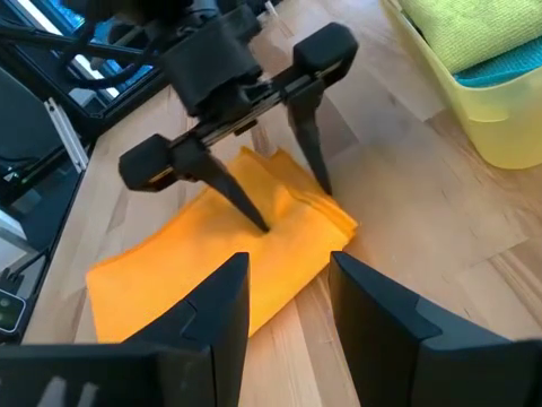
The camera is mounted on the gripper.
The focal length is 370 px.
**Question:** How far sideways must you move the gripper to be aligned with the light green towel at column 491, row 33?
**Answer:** 14 cm right

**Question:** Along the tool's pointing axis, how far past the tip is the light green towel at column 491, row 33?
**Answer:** approximately 17 cm

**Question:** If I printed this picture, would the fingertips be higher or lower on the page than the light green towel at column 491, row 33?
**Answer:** lower

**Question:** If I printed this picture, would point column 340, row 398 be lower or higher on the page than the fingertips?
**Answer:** lower

